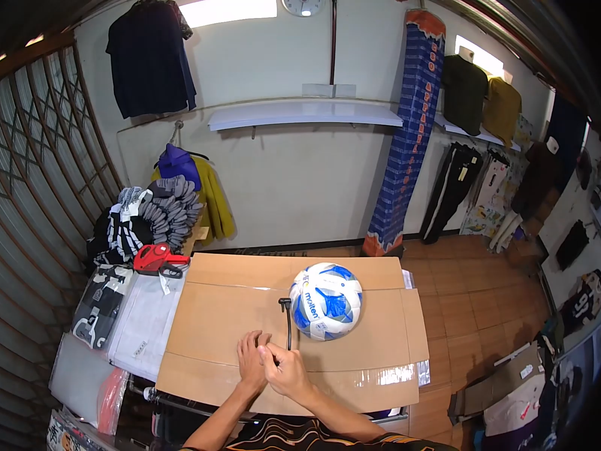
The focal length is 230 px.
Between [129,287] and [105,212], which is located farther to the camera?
[105,212]

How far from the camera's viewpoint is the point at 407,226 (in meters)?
1.972

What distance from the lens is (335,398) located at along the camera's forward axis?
0.474 metres

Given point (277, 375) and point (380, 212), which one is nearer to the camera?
point (277, 375)

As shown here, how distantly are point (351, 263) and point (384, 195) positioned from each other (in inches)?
38.20

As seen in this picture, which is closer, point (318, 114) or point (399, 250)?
point (318, 114)

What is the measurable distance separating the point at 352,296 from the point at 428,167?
1.639 metres

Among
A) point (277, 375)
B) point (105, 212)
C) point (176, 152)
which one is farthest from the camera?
point (176, 152)

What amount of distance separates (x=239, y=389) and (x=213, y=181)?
1.262 meters

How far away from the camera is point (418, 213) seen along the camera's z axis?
6.246 feet

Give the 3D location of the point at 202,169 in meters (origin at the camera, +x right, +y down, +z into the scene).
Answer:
(-0.600, -0.356, 1.311)

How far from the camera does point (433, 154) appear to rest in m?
1.667

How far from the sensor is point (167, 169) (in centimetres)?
121.0

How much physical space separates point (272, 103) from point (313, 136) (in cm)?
38.3

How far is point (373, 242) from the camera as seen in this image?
5.579ft

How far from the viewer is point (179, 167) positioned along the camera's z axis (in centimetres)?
116.9

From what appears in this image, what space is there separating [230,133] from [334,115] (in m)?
0.727

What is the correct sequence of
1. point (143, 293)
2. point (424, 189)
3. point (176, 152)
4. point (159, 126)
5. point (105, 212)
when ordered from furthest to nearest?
point (424, 189) → point (159, 126) → point (176, 152) → point (105, 212) → point (143, 293)

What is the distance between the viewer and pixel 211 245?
1809 mm

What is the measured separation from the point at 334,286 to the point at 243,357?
11.89 inches

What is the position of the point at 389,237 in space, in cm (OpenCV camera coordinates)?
(72.8, 9.6, 178.2)

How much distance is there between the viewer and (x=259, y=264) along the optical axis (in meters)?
0.756

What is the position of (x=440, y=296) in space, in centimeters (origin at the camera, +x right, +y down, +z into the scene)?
(124.4, 60.1, 168.8)
